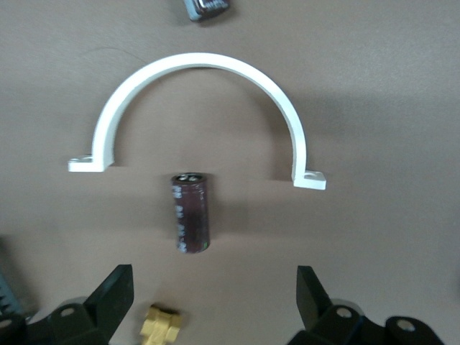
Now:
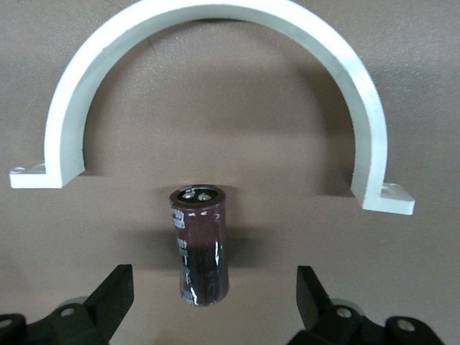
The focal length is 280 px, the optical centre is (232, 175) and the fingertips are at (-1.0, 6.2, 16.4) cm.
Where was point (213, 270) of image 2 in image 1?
[199, 228]
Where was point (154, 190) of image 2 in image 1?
[160, 176]
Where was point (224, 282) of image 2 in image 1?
[206, 237]
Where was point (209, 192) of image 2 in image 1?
[196, 176]
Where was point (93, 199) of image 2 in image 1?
[118, 182]
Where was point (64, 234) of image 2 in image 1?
[96, 207]
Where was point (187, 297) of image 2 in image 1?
[181, 248]
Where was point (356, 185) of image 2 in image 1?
[293, 172]
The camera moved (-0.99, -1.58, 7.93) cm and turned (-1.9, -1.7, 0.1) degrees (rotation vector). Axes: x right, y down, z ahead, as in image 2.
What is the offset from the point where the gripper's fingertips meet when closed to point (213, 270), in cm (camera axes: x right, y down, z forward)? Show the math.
Match in image 1: (199, 228)
Lens distortion: small
Without the rotation = (199, 228) rotated by (1.9, 1.7, -0.1) degrees = (208, 218)
Disparity in y = 218 - 270 = -52 px
Pixels from centre = 218 - 175 = 43 px
Depth = (focal length * move down - pixels from centre * move ahead) / disparity = (280 * (-1.58) - 43 * 7.93) / (-52) = (-442.4 - 340.99) / (-52) = -783.39 / (-52) = 15.1 cm
Right of the camera = (x - centre x) * depth / focal length = (213 - 232) * 15.1 / 280 = -1.0 cm
Down from the camera = (y - centre y) * depth / focal length = (270 - 175) * 15.1 / 280 = 5.1 cm
Offset = (right, down, depth) - fingertips = (-1.0, 5.1, 15.1) - (-1.0, 6.2, 16.4) = (0.0, -1.1, -1.3) cm
Would closing now pinch that exact spot? maybe
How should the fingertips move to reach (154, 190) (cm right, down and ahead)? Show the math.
Match in image 1: (160, 176)
Lens distortion: small
Without the rotation = (160, 176) rotated by (1.9, 1.7, -0.1) degrees = (169, 167)
Disparity in y = 167 - 190 = -23 px
Pixels from centre = 167 - 175 = -8 px
Depth = (focal length * move down - pixels from centre * move ahead) / disparity = (280 * (-1.58) - (-8) * 7.93) / (-23) = (-442.4 - (-63.44)) / (-23) = -378.96 / (-23) = 16.5 cm
Right of the camera = (x - centre x) * depth / focal length = (154 - 232) * 16.5 / 280 = -4.6 cm
Down from the camera = (y - centre y) * depth / focal length = (190 - 175) * 16.5 / 280 = 0.9 cm
Offset = (right, down, depth) - fingertips = (-4.6, 0.9, 16.5) - (-1.0, 6.2, 16.4) = (-3.6, -5.3, 0.1) cm
Would closing now pinch that exact spot? no
